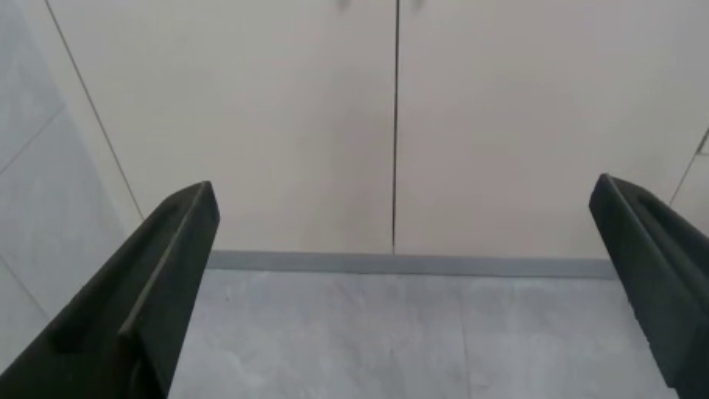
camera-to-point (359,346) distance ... 904 millimeters
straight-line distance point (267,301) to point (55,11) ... 589 millimeters
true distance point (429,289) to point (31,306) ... 652 millimeters
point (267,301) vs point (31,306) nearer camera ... Point (31,306)
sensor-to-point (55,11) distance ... 615 millimeters
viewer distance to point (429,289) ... 986 millimeters
